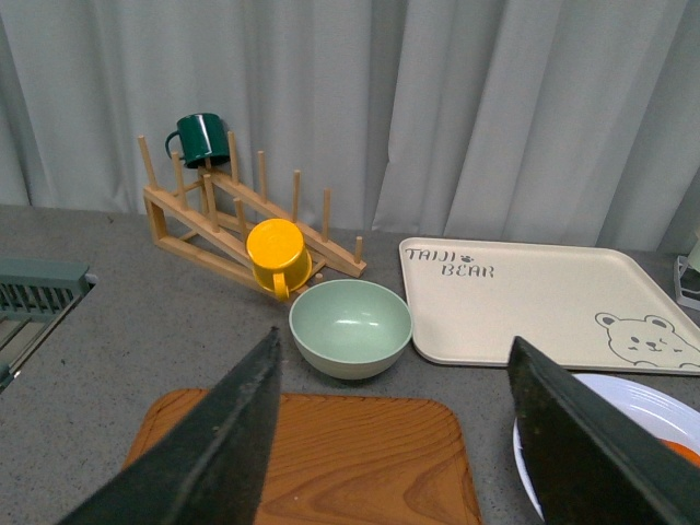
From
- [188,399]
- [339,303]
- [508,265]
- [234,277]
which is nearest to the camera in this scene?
[188,399]

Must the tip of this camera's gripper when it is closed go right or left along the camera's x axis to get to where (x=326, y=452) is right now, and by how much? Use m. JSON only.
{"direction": "left", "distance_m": 0.031}

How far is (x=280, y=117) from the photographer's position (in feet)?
2.173

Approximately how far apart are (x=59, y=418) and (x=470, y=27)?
672 mm

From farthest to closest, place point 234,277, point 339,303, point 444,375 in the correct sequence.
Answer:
point 234,277
point 339,303
point 444,375

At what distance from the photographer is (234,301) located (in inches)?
22.97

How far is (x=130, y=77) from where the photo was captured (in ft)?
2.113

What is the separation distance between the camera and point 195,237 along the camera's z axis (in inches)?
28.01

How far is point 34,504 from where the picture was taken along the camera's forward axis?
34.5 cm

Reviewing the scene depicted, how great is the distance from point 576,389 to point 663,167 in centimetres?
78.5

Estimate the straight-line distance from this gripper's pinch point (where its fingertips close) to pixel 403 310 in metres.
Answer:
0.410

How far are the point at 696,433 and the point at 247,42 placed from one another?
711 millimetres

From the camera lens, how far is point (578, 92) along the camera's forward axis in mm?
621

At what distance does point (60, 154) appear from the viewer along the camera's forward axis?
2.340 feet

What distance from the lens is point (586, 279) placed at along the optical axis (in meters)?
0.685

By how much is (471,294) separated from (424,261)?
0.332 feet

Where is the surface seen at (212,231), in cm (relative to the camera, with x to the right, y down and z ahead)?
(-18.6, -5.1, 59.2)

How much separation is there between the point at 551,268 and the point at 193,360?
0.560 meters

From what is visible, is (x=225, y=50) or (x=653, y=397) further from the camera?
(x=225, y=50)

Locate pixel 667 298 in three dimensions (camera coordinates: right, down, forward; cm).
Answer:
(46.6, 4.3, 63.4)

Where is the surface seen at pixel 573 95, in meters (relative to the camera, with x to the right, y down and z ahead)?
(0.324, -0.250, 0.625)

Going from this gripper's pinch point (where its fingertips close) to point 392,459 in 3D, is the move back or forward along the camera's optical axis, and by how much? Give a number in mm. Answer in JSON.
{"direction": "forward", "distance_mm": 288}

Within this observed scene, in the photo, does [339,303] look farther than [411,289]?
No

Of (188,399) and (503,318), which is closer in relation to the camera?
(188,399)

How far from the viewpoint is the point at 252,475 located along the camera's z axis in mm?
81

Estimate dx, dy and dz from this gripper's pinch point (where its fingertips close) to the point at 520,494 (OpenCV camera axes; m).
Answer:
(0.138, 0.178, 0.274)

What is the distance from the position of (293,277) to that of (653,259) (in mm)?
639
